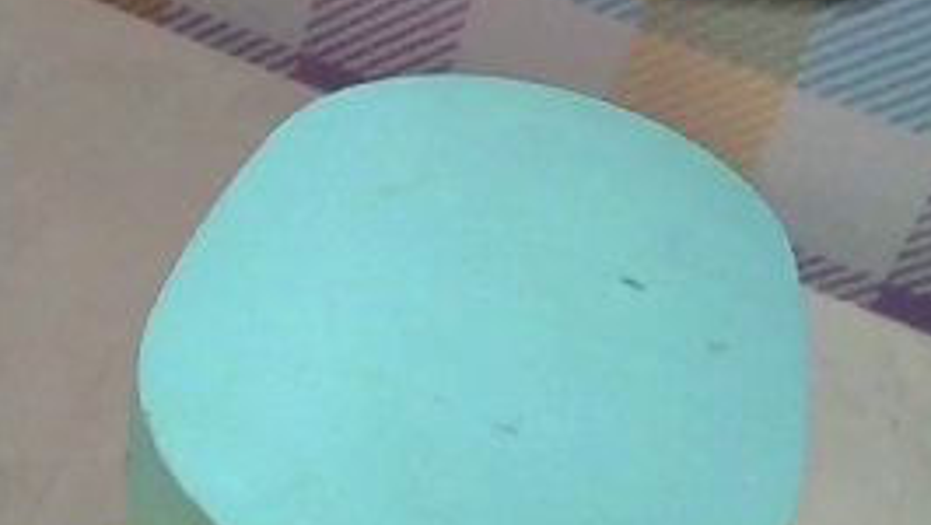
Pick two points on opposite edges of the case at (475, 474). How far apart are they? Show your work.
True size ≈ 3.5 cm
Opposite edges: (131, 436), (796, 510)
Apparent size = √((796 − 131)² + (510 − 436)²) = 669 px
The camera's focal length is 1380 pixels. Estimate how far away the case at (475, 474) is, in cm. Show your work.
Depth = focal length × true size / apparent size = 1380 × 3.5 / 669 = 7.2 cm
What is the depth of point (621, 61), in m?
0.74
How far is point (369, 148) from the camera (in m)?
0.09
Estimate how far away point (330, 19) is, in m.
0.79
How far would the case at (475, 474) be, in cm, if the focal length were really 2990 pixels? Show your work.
Depth = focal length × true size / apparent size = 2990 × 3.5 / 669 = 15.6 cm
